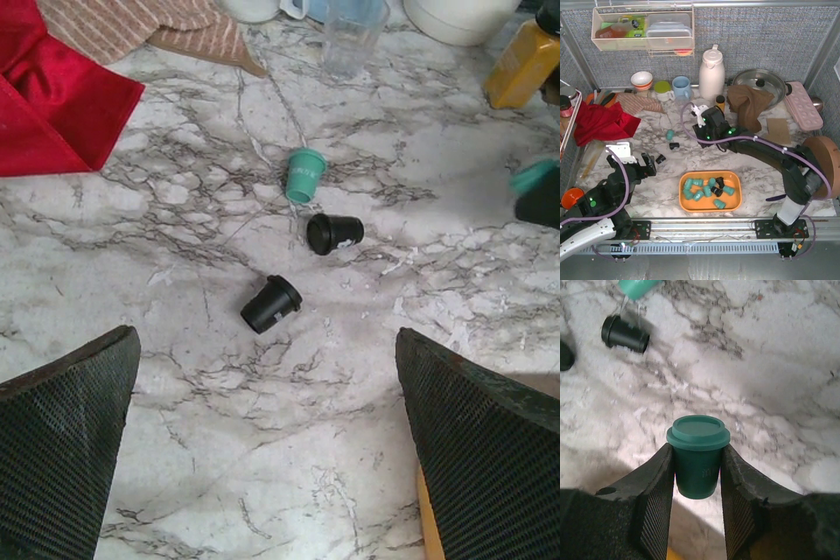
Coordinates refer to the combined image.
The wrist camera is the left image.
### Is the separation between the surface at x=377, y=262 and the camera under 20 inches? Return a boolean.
True

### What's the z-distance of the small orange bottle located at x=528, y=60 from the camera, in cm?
Close to 46.7 centimeters.

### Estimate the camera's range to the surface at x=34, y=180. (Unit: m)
The camera is 0.392 meters from the surface at x=34, y=180.

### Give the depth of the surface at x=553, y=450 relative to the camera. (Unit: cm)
Roughly 6.6 centimeters from the viewpoint.

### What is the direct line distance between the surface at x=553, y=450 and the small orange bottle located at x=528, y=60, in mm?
Somewhere around 517 millimeters.

